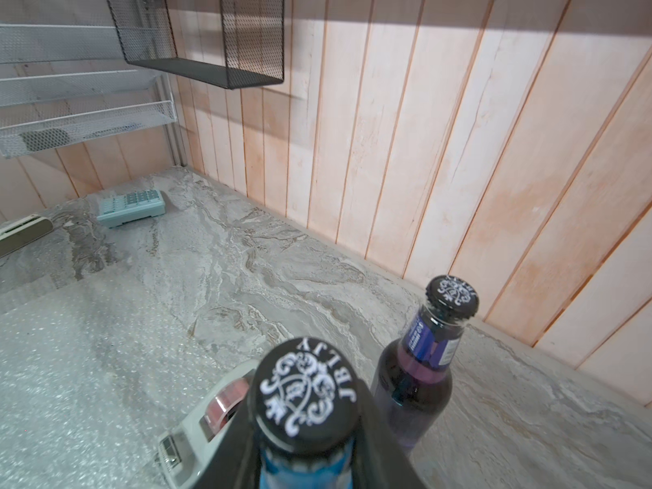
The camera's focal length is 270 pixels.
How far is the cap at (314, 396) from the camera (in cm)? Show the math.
True size ≈ 2.6 cm
Endpoints: (249, 400), (356, 394)
Apparent size = √((356 − 249)² + (400 − 394)²) = 107 px
Depth = focal length × true size / apparent size = 270 × 2.6 / 107 = 6.6 cm
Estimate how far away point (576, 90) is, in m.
0.270
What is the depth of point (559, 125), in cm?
28.7
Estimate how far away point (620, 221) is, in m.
0.284
